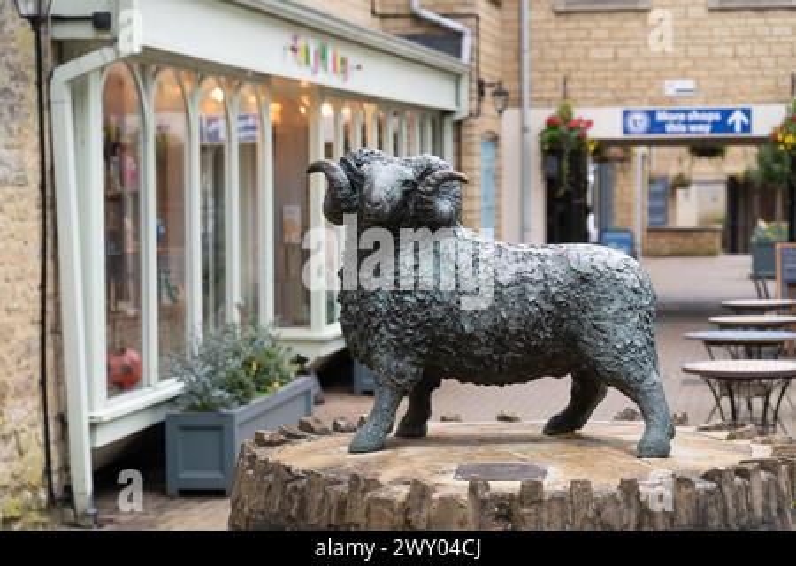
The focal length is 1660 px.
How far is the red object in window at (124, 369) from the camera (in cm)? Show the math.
Endpoints: (124, 348), (124, 390)
Physical size ≈ 26.1 cm
Size in the image = 390 - 348 = 42 px
Distance = focal length · physical size / size in the image = 1660 · 26.1 / 42 = 1031.6 cm
